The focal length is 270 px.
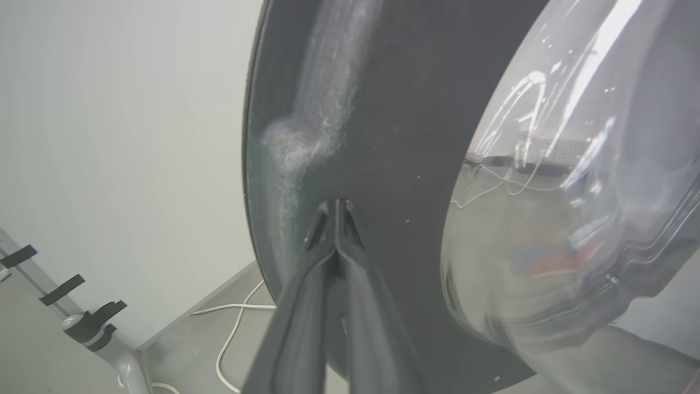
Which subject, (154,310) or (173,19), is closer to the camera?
(173,19)

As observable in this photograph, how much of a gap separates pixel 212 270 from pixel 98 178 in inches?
13.99

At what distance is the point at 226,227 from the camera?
0.738 m

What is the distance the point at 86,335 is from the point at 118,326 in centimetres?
8.6

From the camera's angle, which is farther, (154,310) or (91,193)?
(154,310)

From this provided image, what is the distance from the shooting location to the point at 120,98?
0.532m

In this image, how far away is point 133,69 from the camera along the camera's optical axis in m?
0.526

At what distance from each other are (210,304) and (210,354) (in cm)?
19.1

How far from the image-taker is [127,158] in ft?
1.879

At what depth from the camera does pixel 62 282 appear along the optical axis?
0.574 m

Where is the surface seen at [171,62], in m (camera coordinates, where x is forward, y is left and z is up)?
(0.555, 0.372, 0.268)

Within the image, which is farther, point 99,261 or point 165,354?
point 165,354

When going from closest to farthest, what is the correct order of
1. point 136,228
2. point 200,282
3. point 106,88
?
point 106,88
point 136,228
point 200,282

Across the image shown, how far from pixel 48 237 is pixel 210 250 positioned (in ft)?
1.095

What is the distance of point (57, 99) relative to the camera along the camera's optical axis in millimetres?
459

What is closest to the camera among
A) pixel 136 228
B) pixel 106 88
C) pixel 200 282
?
pixel 106 88

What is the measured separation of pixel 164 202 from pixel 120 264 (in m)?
0.181

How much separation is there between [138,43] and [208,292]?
0.642 meters

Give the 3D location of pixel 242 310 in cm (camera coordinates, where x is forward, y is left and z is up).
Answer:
(82.0, 32.5, -37.3)

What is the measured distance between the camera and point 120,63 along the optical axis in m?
0.512

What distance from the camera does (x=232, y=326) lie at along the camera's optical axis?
77.8 cm

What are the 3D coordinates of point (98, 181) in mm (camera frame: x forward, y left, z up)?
(559, 537, 16)

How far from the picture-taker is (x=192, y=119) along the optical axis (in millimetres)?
611
